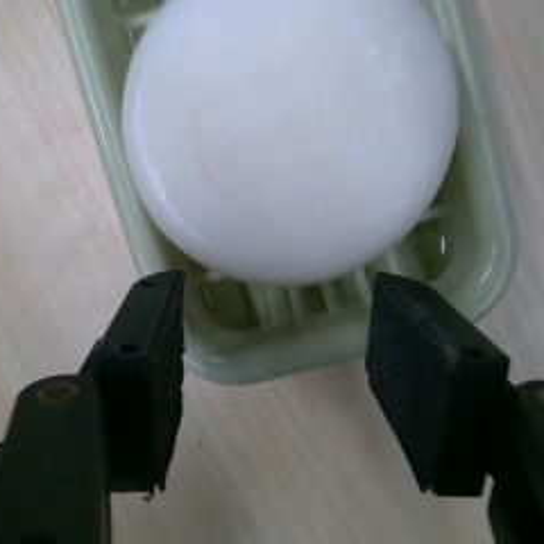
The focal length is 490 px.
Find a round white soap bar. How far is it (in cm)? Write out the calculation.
Position in the image: (291, 119)
Edge pixels: (125, 142), (454, 142)
Size in the image = 454 − 125 = 329 px
Actual size ≈ 6.2 cm
Depth = focal length × actual size / size in the image = 490 × 6.2 / 329 = 9.2 cm
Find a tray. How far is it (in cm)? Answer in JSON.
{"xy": [266, 334], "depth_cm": 12.5}
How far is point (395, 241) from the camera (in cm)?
9.5
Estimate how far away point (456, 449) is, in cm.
7.2
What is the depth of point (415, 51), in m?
0.087
